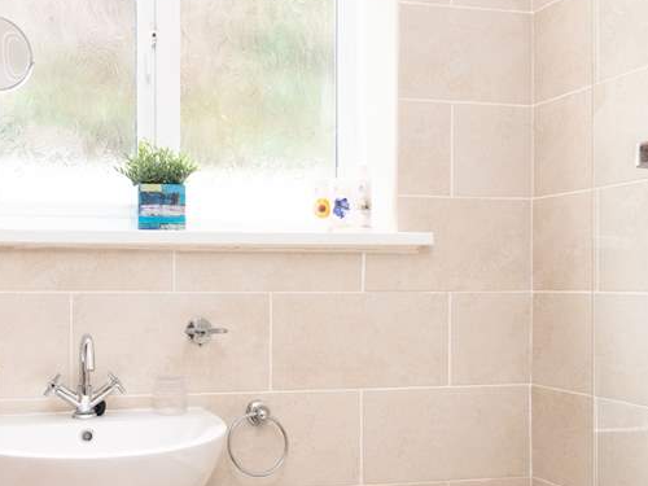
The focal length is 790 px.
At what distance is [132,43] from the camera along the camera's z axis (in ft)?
6.62

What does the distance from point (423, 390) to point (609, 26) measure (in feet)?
3.83

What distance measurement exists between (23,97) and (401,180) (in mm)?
973

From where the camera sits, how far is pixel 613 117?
1037 millimetres

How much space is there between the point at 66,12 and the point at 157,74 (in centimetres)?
28

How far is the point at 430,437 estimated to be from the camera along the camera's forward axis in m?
2.08

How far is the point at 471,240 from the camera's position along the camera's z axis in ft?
6.98

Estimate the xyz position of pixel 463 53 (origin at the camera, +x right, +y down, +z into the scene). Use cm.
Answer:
(35, -49, 213)

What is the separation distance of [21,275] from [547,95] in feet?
4.53

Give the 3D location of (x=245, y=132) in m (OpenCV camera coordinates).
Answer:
(-0.21, -0.30, 2.12)

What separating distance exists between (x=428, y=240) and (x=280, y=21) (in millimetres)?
718

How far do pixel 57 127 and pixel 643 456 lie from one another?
151 centimetres

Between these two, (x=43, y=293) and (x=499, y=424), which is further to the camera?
(x=499, y=424)

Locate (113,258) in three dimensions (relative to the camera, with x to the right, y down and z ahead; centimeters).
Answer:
(-48, 4, 177)

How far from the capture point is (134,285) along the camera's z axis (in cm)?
179

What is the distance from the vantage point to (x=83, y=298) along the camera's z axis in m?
1.75

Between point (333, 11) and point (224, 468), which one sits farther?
point (333, 11)

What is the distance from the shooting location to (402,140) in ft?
6.75

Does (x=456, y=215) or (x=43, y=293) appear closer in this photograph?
(x=43, y=293)

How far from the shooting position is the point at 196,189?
2.07 metres

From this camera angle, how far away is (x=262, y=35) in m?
2.15
